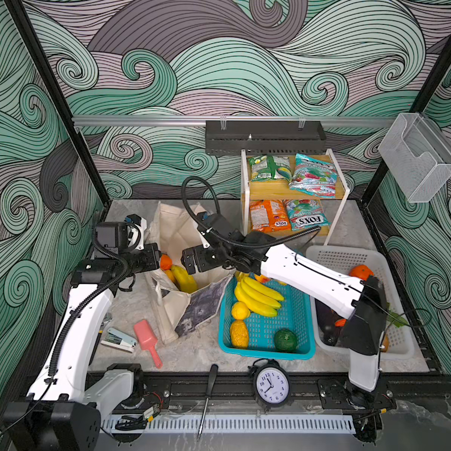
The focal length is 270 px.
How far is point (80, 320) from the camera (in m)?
0.449
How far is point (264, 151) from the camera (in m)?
0.925
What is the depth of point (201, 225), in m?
0.575
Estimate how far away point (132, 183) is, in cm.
120.8
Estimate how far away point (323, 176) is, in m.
0.786
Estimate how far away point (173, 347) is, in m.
0.837
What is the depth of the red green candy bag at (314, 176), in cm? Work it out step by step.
Edges: (294, 172), (335, 181)
Physical size ~ 11.6 cm
Apparent size = sqrt((335 - 294)**2 + (181 - 172)**2) = 42 px
Distance = focal length * physical size / apparent size = 270 * 11.6 / 42 = 74.6 cm
